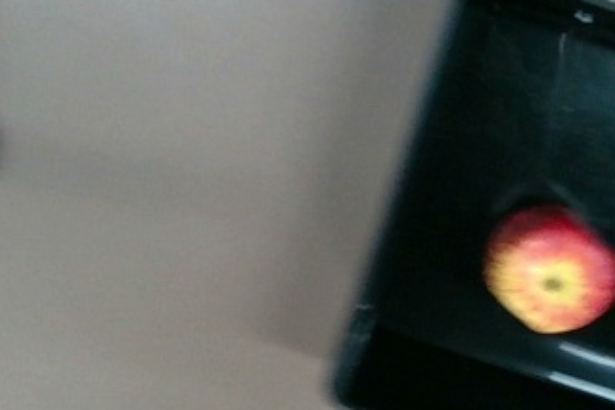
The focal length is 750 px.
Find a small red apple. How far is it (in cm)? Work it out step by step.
Pixel: (550, 271)
Opposite edges: (500, 223), (599, 316)
Apparent size = √((599 - 500)² + (316 - 223)²) = 136 px
Actual size ≈ 7.7 cm
Depth = focal length · actual size / apparent size = 750 · 7.7 / 136 = 42.5 cm
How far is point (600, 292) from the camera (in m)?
0.41
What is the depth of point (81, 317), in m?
0.52
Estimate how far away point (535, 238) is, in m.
0.41
